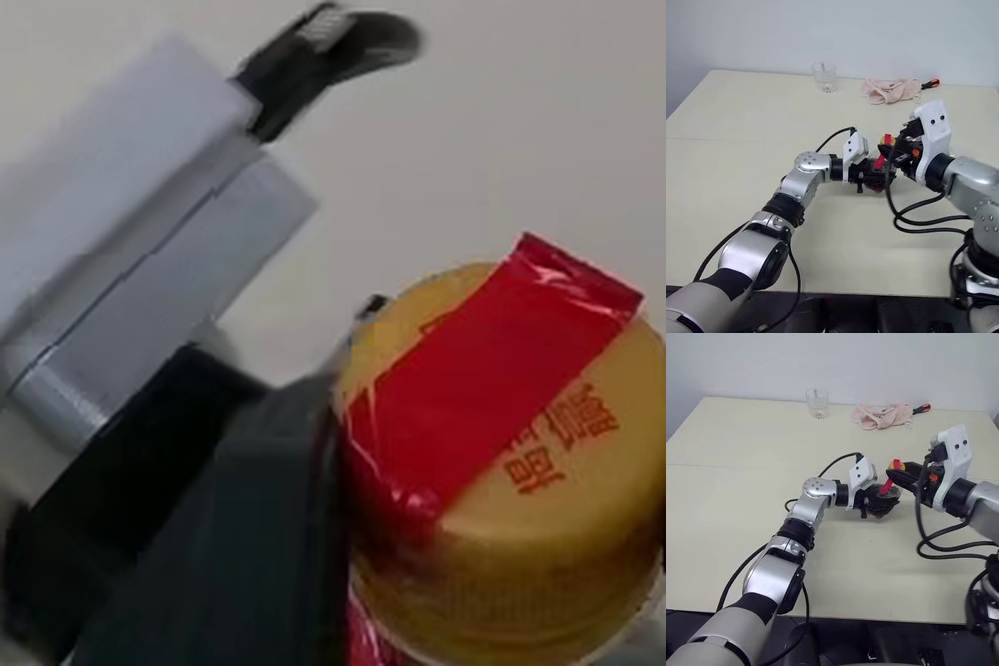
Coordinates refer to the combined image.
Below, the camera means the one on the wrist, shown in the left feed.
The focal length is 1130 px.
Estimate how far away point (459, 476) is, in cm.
8.6
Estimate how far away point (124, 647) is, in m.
0.07
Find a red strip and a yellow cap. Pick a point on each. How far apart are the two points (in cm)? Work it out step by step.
Red strip: pixel (481, 373), depth ≈ 8.6 cm
Yellow cap: pixel (518, 472), depth ≈ 8.7 cm
Offset in the image plane ≈ 0.8 cm
Depth offset = 8.7 - 8.6 = 0.1 cm
Total distance = √(offset in the image plane² + depth offset²) = √(0.8² + 0.1²) = 0.8 cm
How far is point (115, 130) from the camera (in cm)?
13.0
